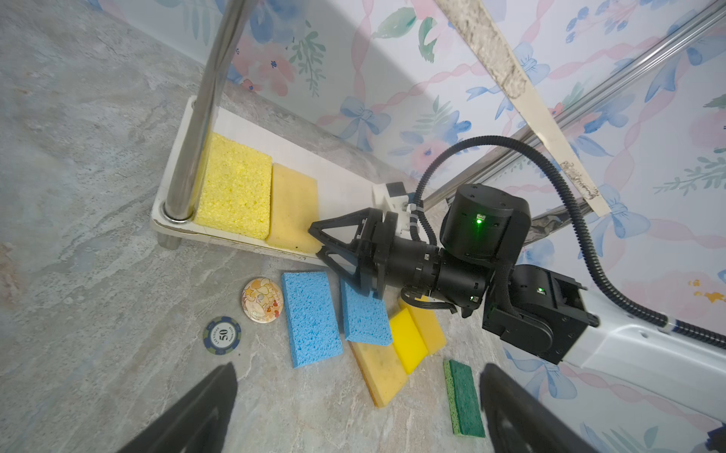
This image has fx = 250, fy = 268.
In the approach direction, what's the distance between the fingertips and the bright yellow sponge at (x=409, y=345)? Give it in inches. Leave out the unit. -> 10.0
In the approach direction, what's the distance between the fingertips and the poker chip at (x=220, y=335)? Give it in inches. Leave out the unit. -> 6.1
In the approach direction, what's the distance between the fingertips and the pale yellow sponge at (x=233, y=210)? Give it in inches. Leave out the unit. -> 8.2
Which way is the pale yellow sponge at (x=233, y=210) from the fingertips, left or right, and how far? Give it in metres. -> 0.137 to the left
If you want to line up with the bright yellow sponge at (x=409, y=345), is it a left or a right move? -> right
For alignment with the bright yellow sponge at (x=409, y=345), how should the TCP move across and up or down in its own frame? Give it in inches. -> 3.8 to the right, 10.9 down
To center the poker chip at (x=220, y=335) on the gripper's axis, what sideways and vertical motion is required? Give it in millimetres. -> 155 to the left, 144 down
